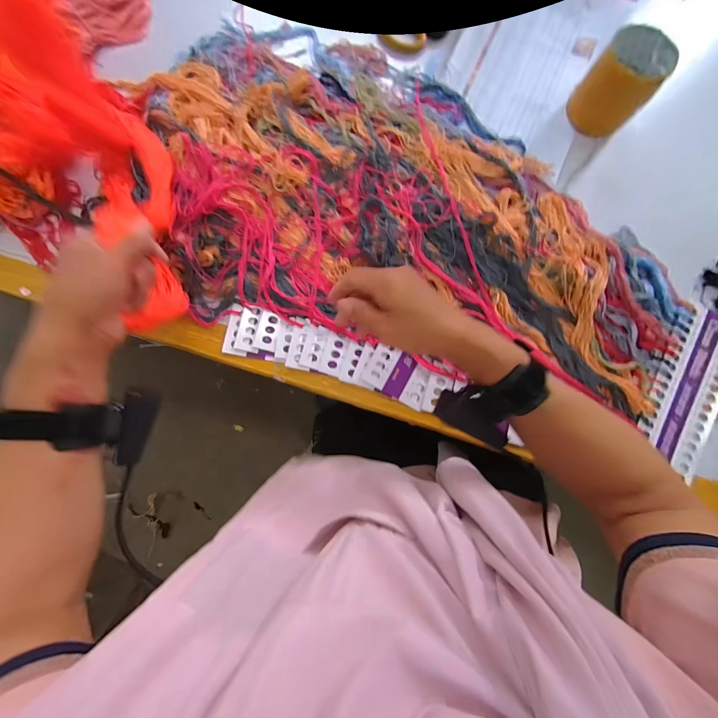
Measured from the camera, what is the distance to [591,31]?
0.482 metres

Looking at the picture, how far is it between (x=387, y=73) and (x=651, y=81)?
0.337 metres

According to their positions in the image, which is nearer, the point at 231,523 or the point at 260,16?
the point at 231,523

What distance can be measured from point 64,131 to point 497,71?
62.2cm

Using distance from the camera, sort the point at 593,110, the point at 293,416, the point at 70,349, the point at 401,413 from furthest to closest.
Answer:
the point at 293,416, the point at 593,110, the point at 401,413, the point at 70,349

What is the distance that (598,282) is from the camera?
38.4cm

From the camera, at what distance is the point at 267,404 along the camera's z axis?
1.095 m

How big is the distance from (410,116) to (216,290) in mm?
357

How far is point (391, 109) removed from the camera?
17.39 inches

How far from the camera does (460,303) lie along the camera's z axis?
0.395m

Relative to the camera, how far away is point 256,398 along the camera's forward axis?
108.9 centimetres

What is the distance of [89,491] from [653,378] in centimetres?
61.5

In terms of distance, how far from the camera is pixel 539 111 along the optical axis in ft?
1.518

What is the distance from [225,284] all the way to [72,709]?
1.205ft

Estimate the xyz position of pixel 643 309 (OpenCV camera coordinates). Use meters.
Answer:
(0.355, -0.061, 0.391)

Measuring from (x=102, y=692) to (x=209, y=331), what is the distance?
12.53 inches

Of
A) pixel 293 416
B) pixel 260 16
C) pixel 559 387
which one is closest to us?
pixel 559 387

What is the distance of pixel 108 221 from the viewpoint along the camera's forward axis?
28.2 centimetres

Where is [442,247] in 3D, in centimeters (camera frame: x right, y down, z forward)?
(10.5, -14.1, 39.5)

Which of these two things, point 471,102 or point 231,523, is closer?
point 231,523

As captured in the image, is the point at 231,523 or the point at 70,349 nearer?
the point at 70,349

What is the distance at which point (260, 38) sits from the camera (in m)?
0.475

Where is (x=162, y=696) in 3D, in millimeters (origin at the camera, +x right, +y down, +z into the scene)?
(-113, 195, 181)
